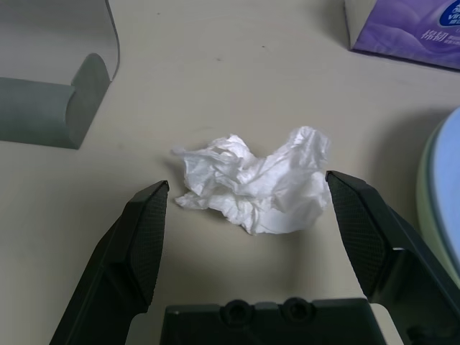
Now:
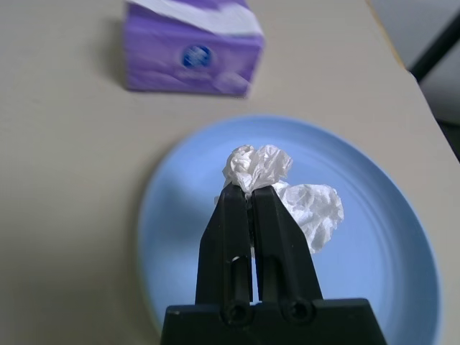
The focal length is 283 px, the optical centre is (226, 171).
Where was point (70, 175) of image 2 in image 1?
[305, 123]
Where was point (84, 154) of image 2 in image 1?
[317, 106]
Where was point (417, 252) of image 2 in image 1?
out of view
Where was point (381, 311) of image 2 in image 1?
out of view
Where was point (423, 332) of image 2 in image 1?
out of view
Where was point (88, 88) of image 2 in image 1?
[312, 43]
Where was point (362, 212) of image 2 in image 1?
out of view
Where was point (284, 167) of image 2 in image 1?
moved
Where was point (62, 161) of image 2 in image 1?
[296, 108]
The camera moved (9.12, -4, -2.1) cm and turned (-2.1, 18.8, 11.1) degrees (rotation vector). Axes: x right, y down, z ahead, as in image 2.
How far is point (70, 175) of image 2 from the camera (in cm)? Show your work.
Same point in image 1: (305, 123)
Lens distortion: small
Without the rotation = (305, 123) rotated by (2.1, -18.8, -11.1) degrees = (200, 109)
Parallax in x = 200 - 70 = 130 px
Pixels from centre = 200 - 226 = -26 px
Depth = (focal length * move right - pixels from centre * move ahead) / parallax = (283 * 9.12 - (-26) * (-2.1)) / 130 = (2580.96 - 54.6) / 130 = 2526.36 / 130 = 19.4 cm
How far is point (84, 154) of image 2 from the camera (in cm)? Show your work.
Same point in image 1: (317, 106)
Lens distortion: small
Without the rotation = (317, 106) rotated by (2.1, -18.8, -11.1) degrees = (208, 91)
Parallax in x = 208 - 84 = 124 px
Pixels from centre = 208 - 226 = -18 px
Depth = (focal length * move right - pixels from centre * move ahead) / parallax = (283 * 9.12 - (-18) * (-2.1)) / 124 = (2580.96 - 37.8) / 124 = 2543.16 / 124 = 20.5 cm
